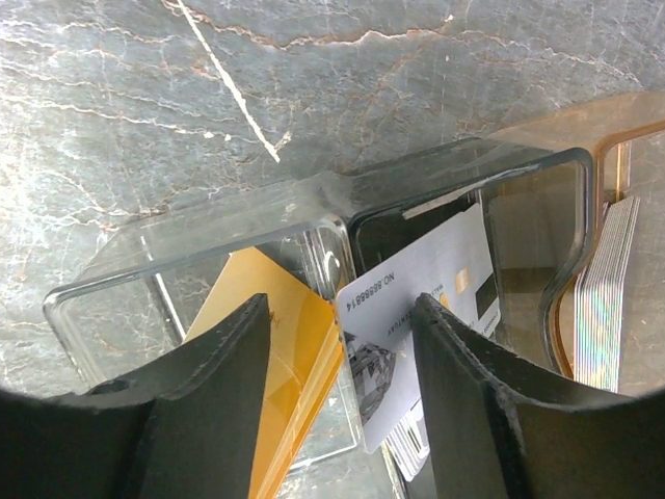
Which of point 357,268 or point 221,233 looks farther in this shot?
point 221,233

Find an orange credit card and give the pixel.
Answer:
(272,355)

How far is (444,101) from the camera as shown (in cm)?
18.5

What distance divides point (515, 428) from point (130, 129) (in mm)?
157

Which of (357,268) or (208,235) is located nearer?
(357,268)

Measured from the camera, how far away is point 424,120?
0.610ft

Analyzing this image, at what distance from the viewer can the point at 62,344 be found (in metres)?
0.185

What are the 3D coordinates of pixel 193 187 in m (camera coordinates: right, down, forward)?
(-0.054, -0.024, 0.175)

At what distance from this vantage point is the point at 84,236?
0.566 feet

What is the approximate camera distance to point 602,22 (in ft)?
0.616

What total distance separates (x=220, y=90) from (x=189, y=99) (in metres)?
0.012

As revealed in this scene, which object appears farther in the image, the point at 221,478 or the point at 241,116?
the point at 241,116

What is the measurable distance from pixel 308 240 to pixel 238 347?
3.57 inches

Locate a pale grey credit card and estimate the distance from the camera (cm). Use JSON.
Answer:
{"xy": [402, 313], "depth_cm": 14.3}

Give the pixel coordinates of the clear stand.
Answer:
[220,251]

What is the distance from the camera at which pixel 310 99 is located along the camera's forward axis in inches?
6.82

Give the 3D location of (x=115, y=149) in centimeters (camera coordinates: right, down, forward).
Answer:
(-7.8, -3.6, 16.5)

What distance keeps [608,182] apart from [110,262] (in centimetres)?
23.0

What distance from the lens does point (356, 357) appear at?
0.129 m

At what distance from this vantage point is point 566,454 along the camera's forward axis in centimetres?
5.1
